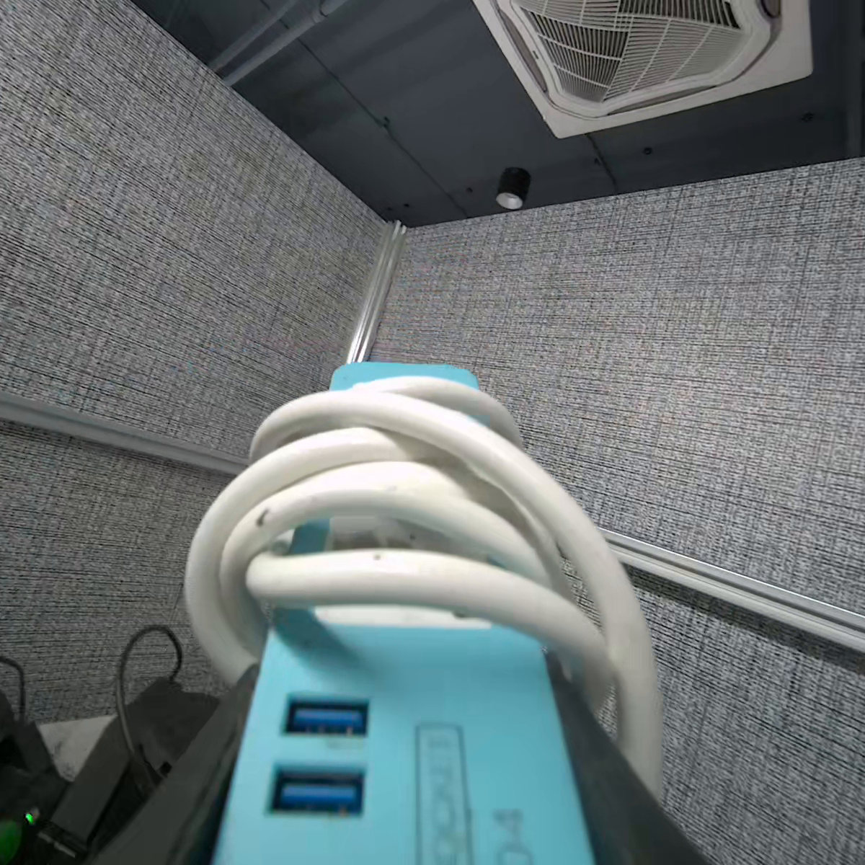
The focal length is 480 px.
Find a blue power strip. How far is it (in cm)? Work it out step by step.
Location: (404, 758)
Opposite edges: (243, 737), (563, 737)
Size in pixels = 563 − 243 = 320 px
Real size ≈ 4.7 cm
Depth = focal length × real size ÷ size in pixels = 480 × 4.7 ÷ 320 = 7.0 cm
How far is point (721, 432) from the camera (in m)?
0.571
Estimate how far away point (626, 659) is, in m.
0.085
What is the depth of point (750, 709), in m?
0.479
